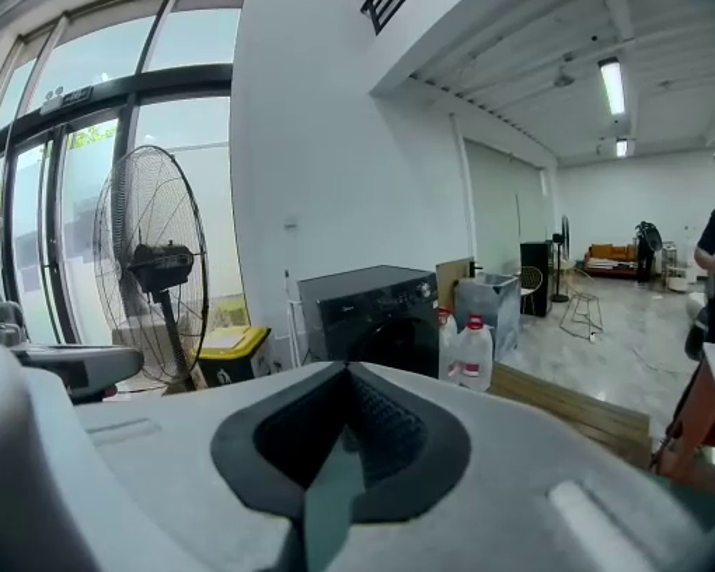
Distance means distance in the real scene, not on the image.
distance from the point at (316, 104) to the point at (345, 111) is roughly 25cm
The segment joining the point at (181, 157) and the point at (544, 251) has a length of 411cm.
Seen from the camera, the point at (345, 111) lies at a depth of 135cm.
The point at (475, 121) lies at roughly 201cm from the camera.
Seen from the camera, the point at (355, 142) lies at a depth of 144cm.
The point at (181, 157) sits 114cm from the camera.
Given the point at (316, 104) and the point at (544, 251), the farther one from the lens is the point at (544, 251).
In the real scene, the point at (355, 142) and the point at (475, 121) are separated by 190cm, point to point.
